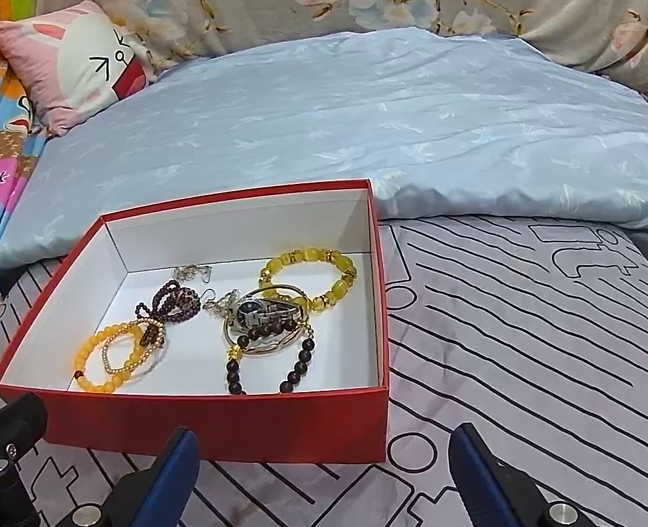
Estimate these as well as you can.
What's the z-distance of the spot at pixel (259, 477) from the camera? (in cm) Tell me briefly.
From where the picture was taken, the spot at pixel (259, 477) is about 18.8 cm away.
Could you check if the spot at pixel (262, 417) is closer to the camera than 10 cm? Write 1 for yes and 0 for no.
0
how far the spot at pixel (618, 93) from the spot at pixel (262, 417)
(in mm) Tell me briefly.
The distance from the spot at pixel (618, 93) to the spot at pixel (262, 417) is 1043 mm.
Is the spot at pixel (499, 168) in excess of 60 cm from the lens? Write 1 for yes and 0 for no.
0
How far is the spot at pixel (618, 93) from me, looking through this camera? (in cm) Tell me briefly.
The camera is separated from the spot at pixel (618, 93) by 72.4 cm.
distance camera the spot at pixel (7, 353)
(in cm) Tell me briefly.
The z-distance from the camera to the spot at pixel (7, 353) is 19.4 cm.
